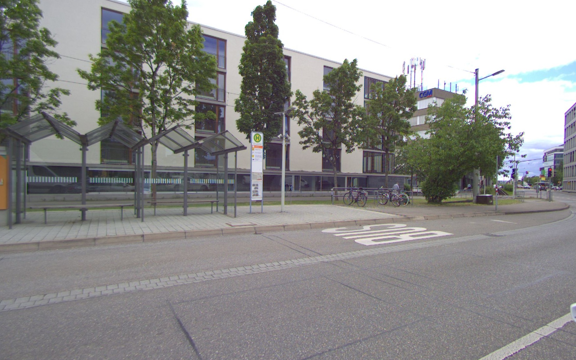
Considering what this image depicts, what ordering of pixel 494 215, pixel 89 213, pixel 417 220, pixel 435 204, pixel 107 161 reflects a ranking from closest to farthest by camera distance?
pixel 89 213
pixel 417 220
pixel 494 215
pixel 435 204
pixel 107 161

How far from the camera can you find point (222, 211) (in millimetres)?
11572

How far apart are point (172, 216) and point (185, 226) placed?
1897 mm

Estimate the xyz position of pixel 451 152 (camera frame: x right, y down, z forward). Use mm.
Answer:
(9077, -1478, 17215)

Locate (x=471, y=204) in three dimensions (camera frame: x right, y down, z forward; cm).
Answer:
(1102, 144, 1857)

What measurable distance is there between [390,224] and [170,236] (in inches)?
289

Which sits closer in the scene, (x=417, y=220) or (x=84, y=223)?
(x=84, y=223)

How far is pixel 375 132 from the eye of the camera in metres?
29.7

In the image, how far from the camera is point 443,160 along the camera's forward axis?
17976 mm

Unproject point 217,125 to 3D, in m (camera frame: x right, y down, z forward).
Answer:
(-6.43, -4.74, 28.06)

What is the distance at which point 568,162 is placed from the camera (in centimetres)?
7679

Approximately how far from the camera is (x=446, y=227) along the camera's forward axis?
34.9 feet

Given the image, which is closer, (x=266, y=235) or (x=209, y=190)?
(x=266, y=235)

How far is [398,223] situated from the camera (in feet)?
37.2

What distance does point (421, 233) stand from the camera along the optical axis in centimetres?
947

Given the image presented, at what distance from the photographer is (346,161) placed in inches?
1325

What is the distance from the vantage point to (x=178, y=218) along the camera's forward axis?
995cm

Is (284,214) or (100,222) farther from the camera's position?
(284,214)

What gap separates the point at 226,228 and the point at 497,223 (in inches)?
415

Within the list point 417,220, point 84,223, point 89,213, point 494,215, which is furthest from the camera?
point 494,215

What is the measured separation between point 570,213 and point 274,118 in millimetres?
17718

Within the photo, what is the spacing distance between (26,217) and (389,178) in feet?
108

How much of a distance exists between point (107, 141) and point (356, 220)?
848 inches
